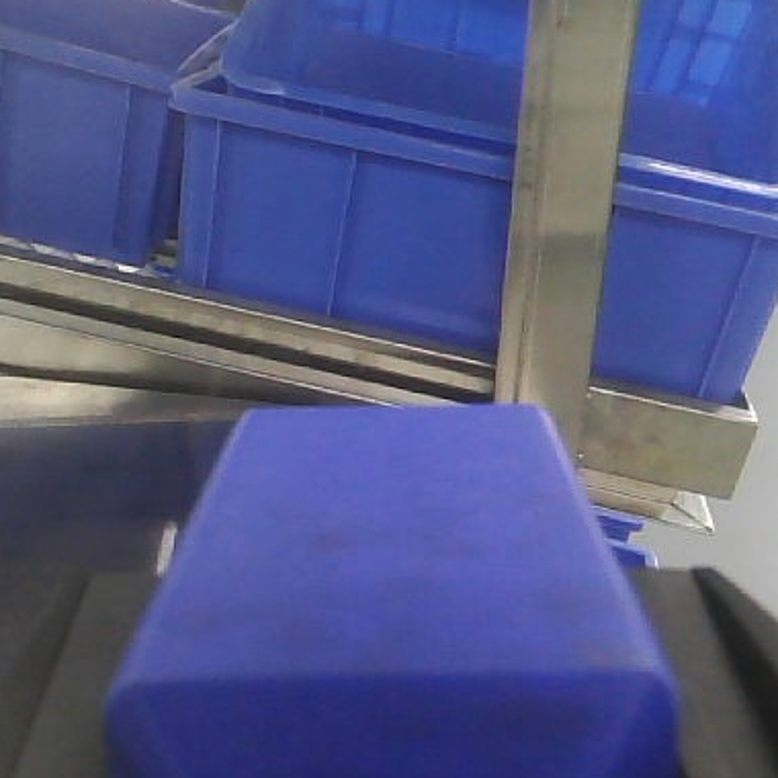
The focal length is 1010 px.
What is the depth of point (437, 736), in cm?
7.3
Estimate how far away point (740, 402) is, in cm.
74.8
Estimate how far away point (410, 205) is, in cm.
73.2
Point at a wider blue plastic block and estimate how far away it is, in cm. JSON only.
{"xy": [394, 678], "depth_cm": 7.3}
